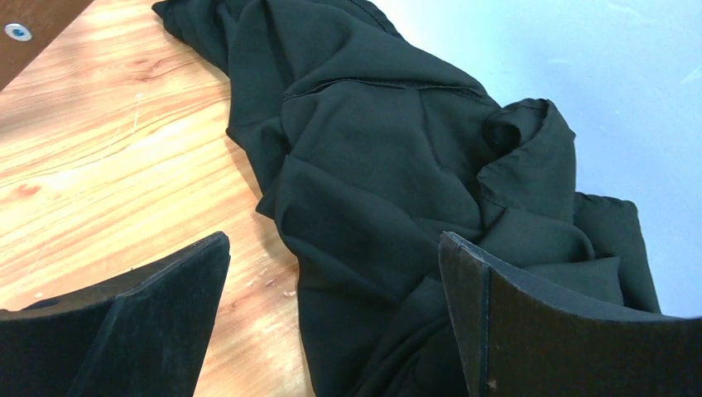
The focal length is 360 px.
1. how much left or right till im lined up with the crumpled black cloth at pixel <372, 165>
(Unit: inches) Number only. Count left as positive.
-0.8
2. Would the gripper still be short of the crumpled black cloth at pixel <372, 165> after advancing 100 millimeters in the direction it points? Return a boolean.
false
